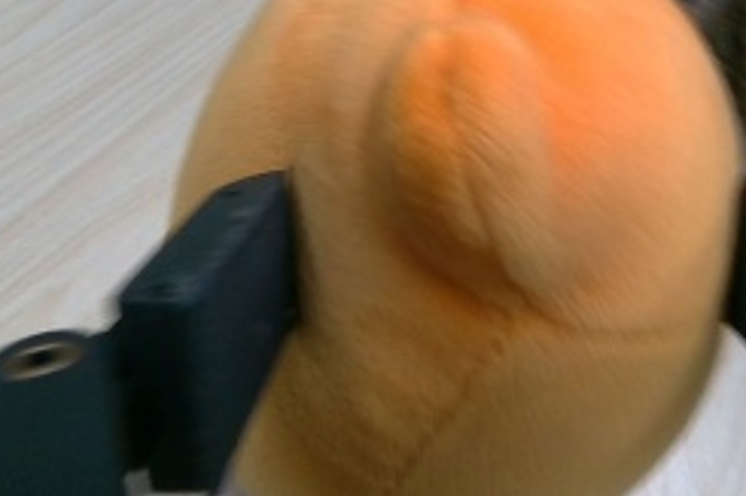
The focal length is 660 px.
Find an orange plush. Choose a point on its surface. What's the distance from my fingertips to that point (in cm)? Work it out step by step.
Where the fingertips would meet: at (510, 214), depth ≈ 11.4 cm
Orange plush: at (479, 202), depth ≈ 7.5 cm
Forward = object depth − fingertip depth = 7.5 − 11.4 = -3.9 cm
Right of the fingertips ≈ -0.7 cm
Down from the fingertips ≈ -0.4 cm
Total distance = √(forward² + right² + down²) = √((-3.9)² + (-0.7)² + (-0.4)²) = 4.0 cm
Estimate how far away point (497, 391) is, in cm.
7.9
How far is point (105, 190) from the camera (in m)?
0.22
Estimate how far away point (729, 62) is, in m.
0.13
